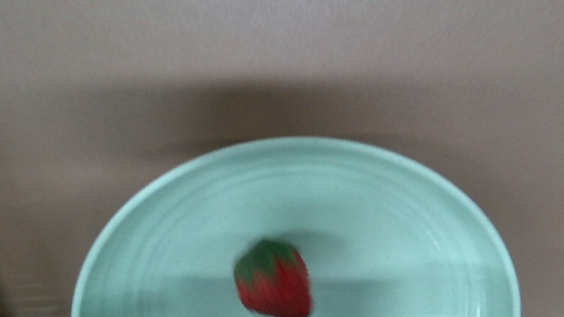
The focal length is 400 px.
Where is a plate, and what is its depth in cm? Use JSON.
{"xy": [407, 260], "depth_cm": 18.7}
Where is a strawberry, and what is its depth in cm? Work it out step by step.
Pixel: (272, 280)
Endpoints: (267, 239), (276, 316)
Size in the image = sqrt((276 - 267)^2 + (316 - 239)^2) = 78 px
True size ≈ 3.4 cm
Depth = focal length * true size / size in the image = 400 * 3.4 / 78 = 17.4 cm
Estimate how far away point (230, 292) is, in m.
0.192
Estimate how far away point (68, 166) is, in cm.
16.9
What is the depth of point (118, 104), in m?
0.160
